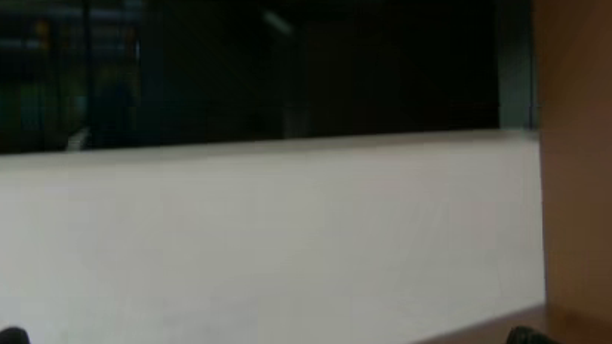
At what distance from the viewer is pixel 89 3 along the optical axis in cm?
62.9

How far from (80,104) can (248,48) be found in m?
0.27

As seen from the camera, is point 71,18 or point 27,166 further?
point 71,18

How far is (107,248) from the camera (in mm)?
602

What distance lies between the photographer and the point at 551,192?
1069mm

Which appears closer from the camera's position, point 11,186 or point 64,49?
point 11,186

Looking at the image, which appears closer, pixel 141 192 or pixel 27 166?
pixel 27 166

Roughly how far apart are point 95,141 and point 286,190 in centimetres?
28.8

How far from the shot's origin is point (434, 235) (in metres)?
0.93

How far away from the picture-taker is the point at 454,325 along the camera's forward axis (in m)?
0.97

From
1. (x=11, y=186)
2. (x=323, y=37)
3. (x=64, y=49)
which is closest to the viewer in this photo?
(x=11, y=186)

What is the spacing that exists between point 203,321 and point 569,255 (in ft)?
2.61

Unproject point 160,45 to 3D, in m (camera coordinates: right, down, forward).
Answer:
(-0.210, -0.182, 0.681)

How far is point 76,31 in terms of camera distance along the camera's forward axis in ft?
2.04

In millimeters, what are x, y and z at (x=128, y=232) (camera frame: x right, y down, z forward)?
(-236, 79, 616)

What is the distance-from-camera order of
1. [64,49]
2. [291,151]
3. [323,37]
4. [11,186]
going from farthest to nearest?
[323,37] > [291,151] > [64,49] > [11,186]

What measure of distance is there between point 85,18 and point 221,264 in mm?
389

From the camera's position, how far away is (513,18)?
1064 mm

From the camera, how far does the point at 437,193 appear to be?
92.7 cm

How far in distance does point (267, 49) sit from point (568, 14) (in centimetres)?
63.3

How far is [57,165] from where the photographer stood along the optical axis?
1.870ft

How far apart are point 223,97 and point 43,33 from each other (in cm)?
26.0

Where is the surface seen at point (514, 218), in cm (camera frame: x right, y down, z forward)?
(43.8, 9.9, 105.6)
